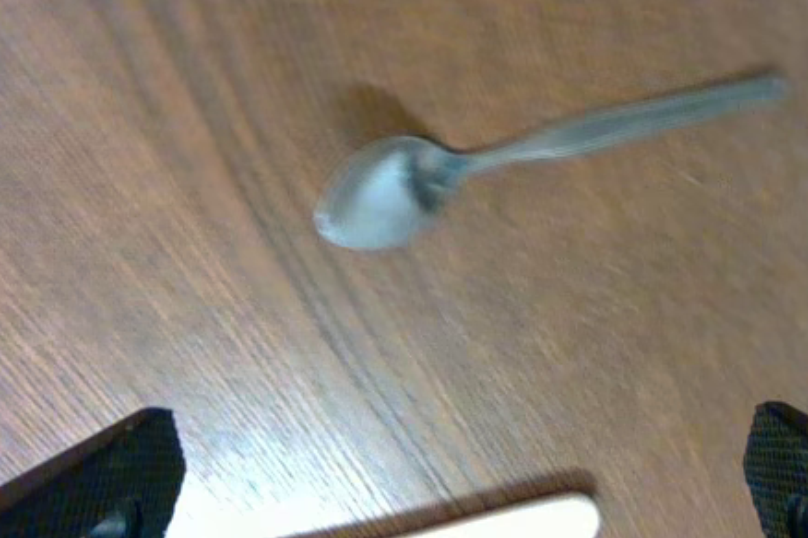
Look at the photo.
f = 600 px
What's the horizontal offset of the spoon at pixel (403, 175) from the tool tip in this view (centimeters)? left by 1.7
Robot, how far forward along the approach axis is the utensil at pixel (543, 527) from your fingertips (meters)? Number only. 0.073
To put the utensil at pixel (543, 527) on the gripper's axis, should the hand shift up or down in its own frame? down
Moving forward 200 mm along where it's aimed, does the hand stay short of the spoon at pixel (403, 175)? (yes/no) no
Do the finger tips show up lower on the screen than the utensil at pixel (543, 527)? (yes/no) no
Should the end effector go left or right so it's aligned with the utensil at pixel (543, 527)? right
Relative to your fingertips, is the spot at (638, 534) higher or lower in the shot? lower
